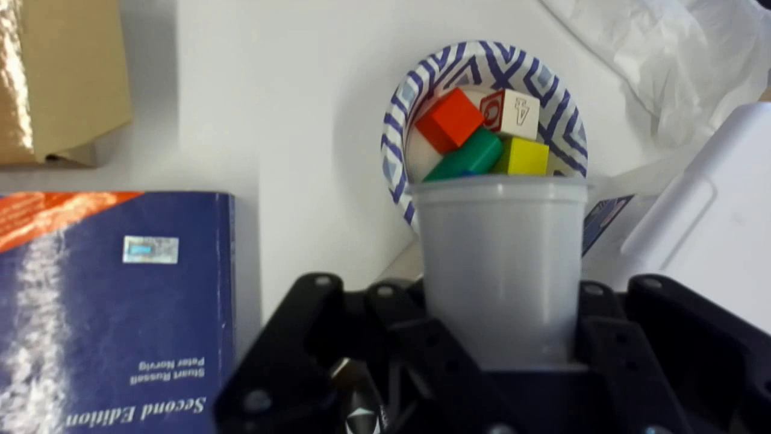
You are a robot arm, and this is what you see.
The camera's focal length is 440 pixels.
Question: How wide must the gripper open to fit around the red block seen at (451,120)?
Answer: The estimated width of the red block seen at (451,120) is 4.0 cm.

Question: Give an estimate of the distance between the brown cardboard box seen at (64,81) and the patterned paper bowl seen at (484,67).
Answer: The brown cardboard box seen at (64,81) and the patterned paper bowl seen at (484,67) sit about 24.2 cm from each other.

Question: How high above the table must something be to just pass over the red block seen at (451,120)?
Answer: The top of the red block seen at (451,120) is 3.3 cm above the table.

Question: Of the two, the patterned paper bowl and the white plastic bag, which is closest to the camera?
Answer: For the patterned paper bowl versus the white plastic bag, closer to the camera is the patterned paper bowl.

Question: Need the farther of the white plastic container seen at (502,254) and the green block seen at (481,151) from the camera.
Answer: Of the white plastic container seen at (502,254) and the green block seen at (481,151), the more distant from the viewpoint is the green block.

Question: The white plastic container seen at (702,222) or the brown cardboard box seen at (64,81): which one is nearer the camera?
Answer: Between the brown cardboard box seen at (64,81) and the white plastic container seen at (702,222), the nearer to the camera turns out to be the brown cardboard box.

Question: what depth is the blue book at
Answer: The distance from the camera to the blue book is 22.2 cm.

